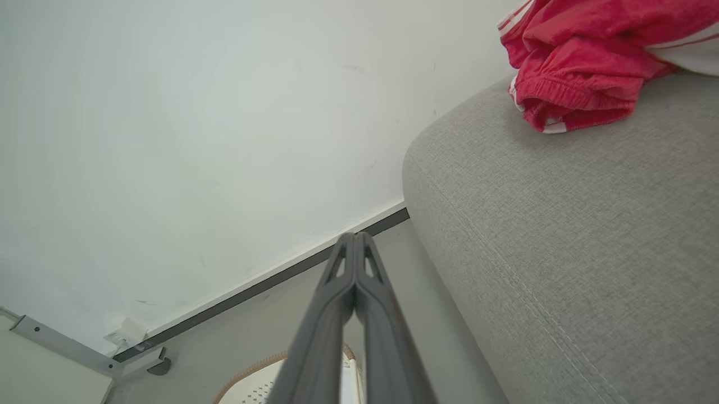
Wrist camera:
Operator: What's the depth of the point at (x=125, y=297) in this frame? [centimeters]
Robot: around 84.6 centimeters
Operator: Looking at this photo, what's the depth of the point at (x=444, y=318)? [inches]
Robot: around 22.2 inches
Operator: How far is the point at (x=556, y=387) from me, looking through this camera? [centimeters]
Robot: around 17.2 centimeters
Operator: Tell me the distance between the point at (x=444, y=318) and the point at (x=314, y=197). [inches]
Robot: around 17.4 inches
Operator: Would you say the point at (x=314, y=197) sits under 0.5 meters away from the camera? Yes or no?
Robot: no
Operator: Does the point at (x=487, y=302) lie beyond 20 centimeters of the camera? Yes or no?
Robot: yes
